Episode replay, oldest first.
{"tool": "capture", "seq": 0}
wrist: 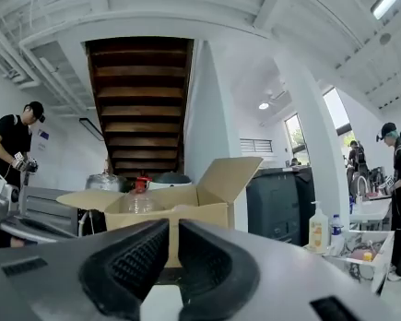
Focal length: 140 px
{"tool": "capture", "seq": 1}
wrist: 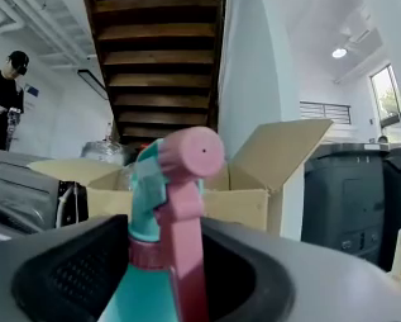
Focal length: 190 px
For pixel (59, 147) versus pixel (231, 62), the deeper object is pixel (59, 147).
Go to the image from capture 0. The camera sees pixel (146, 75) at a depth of 1.37m.
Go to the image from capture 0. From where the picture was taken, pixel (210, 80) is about 1.20m away.
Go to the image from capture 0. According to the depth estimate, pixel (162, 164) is 2.50m from the camera.
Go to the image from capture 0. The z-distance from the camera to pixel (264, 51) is 1.35m.
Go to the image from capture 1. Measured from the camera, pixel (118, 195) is 0.51m away.
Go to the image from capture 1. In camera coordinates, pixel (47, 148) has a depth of 2.32m.
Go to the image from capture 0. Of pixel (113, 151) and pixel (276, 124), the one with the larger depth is pixel (276, 124).
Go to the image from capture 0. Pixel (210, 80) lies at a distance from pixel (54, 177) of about 3.05m.
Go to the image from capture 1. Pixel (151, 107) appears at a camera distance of 2.19m.
